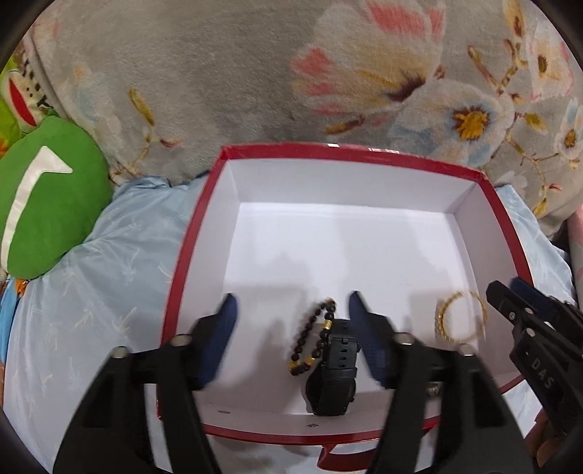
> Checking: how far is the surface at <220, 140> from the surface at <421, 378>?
13.6 in
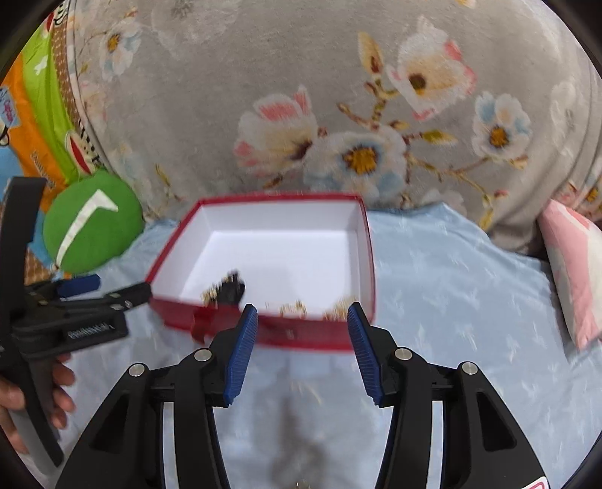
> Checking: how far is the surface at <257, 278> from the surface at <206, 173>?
11.3 in
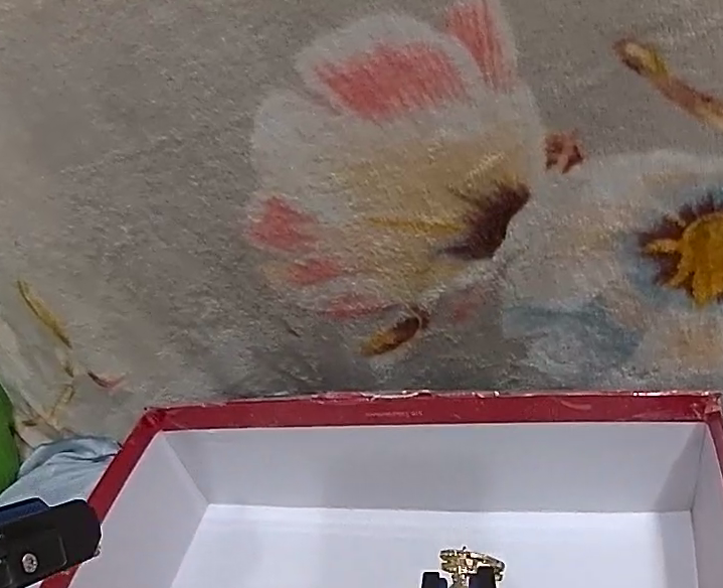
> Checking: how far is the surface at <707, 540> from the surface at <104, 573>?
12.9 in
